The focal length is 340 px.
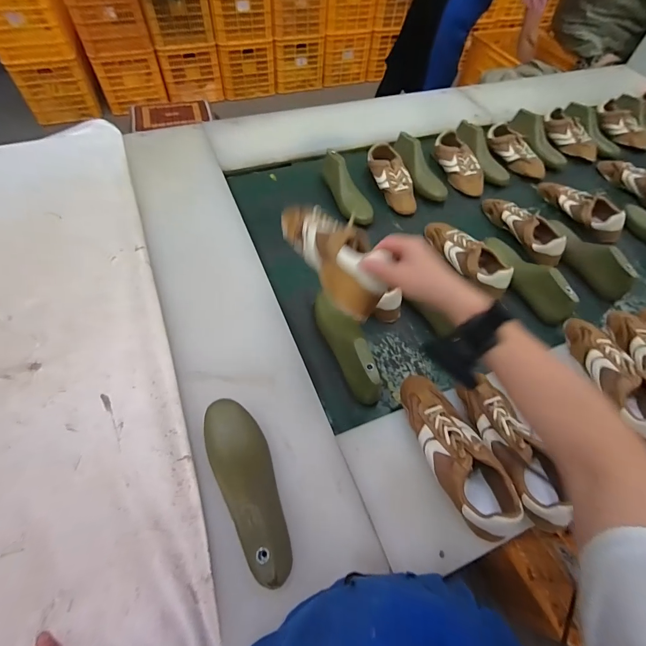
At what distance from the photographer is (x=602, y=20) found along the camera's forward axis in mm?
1670

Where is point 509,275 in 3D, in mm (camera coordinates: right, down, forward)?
(431, -111, 792)

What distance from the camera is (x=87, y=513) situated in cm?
51.0

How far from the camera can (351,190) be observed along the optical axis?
959 mm

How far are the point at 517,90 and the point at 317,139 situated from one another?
0.832 metres

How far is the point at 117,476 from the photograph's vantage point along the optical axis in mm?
540

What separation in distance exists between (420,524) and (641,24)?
7.976 feet

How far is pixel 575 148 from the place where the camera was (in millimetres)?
1217

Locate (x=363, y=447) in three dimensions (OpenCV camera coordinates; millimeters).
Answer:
(72, 217, 601)

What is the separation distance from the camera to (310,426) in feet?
2.010

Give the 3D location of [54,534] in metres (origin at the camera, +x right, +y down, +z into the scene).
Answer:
(-0.385, 0.303, 0.493)

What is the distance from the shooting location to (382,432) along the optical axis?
2.011 ft

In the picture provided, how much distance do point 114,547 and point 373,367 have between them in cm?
47.7

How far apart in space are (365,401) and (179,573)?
15.16 inches

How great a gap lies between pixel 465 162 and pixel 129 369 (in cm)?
110.0

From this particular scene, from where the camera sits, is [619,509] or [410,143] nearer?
[619,509]

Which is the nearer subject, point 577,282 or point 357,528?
point 357,528

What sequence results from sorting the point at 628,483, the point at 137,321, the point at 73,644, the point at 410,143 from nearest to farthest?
the point at 628,483, the point at 73,644, the point at 137,321, the point at 410,143

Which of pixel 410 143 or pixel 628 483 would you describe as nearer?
pixel 628 483

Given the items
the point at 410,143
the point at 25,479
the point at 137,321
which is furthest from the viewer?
the point at 410,143

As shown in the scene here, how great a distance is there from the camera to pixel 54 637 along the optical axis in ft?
1.429

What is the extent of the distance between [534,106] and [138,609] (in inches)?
69.73

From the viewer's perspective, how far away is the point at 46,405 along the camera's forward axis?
1.970 ft
